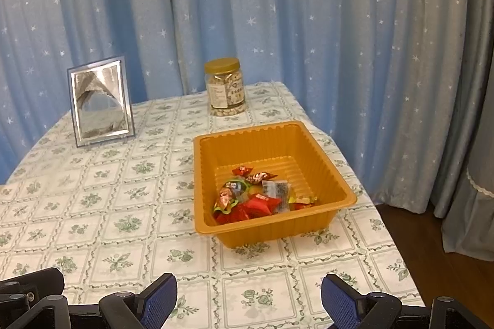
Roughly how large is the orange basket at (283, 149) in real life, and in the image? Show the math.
Real span ~ 21.2 cm
Edge pixels: (194, 195), (337, 170)
Apparent span = sqrt((337 - 194)**2 + (195 - 170)**2) = 145 px
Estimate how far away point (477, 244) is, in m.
1.171
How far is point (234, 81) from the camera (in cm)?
74.3
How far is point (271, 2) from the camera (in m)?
0.815
